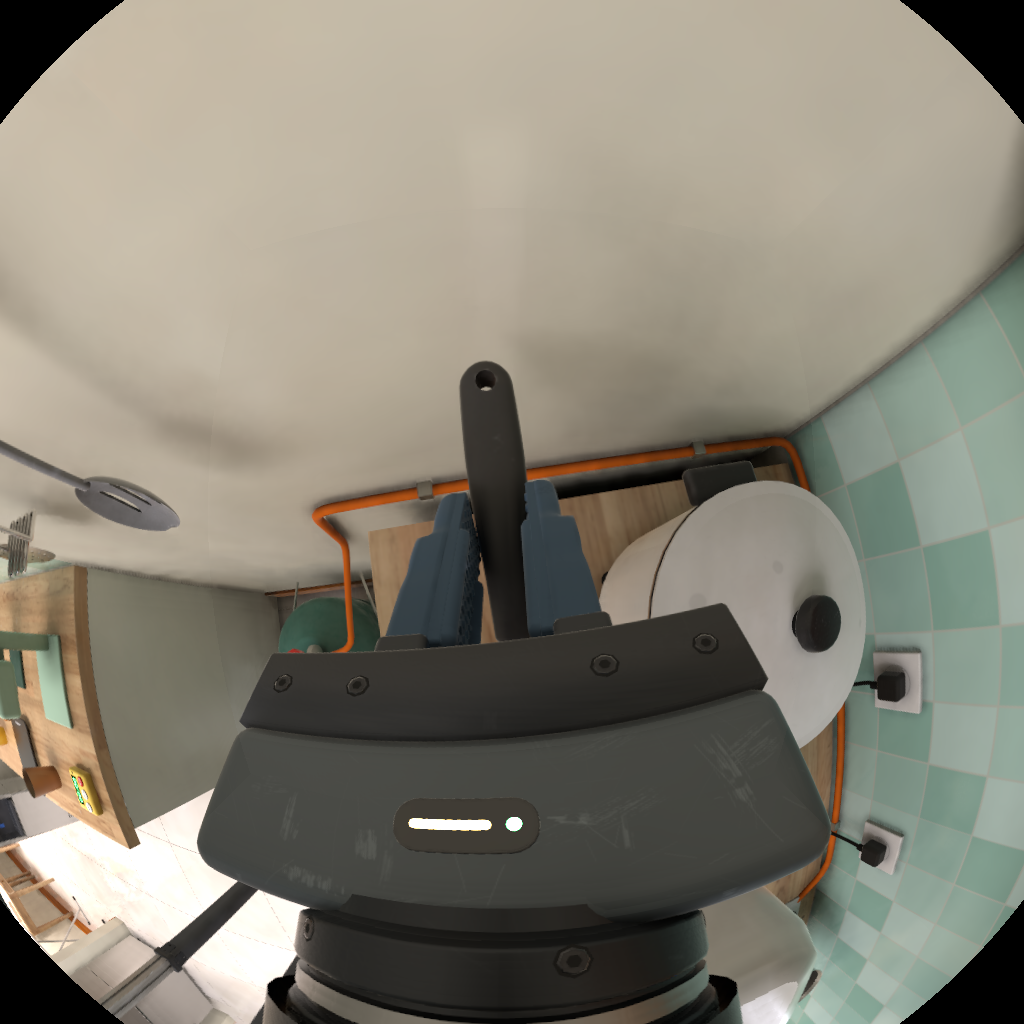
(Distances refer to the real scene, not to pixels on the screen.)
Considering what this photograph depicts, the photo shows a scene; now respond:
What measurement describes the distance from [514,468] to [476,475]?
1.5 centimetres

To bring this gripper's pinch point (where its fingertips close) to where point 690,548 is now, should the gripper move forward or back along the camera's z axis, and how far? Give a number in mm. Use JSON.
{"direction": "forward", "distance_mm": 107}

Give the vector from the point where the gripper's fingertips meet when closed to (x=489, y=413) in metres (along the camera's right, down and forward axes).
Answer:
(-0.005, -0.043, 0.005)

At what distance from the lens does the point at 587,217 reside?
0.452 feet

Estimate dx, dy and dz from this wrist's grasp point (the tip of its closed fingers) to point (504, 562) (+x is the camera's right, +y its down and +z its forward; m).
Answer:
(0.001, 0.017, -0.007)

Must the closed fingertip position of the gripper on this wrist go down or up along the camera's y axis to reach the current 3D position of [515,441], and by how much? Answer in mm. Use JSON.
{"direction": "up", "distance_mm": 31}

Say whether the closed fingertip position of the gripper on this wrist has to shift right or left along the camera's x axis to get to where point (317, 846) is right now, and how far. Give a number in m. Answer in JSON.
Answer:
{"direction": "left", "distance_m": 0.022}

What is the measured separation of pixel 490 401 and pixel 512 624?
0.09m

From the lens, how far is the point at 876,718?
1.014 feet

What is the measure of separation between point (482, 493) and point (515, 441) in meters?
0.03

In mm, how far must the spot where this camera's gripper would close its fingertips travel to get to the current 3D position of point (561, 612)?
75

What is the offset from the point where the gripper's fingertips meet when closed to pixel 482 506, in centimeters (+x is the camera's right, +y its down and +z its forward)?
(-0.7, -0.4, -0.3)

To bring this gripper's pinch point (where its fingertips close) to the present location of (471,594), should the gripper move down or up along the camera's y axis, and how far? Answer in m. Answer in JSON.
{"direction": "down", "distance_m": 0.024}

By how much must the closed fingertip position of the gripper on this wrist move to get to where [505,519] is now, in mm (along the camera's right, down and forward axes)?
(2, 1, -4)

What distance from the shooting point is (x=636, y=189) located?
0.12m

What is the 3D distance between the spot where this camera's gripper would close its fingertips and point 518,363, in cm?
14.1

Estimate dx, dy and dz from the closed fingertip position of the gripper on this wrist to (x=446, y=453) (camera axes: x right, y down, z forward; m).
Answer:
(-0.061, -0.060, 0.222)

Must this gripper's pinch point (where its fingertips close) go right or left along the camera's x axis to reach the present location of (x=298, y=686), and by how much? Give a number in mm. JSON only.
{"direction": "left", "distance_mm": 37}

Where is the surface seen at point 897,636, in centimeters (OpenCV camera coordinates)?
(48.6, 15.7, 29.5)

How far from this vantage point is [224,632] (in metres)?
0.93
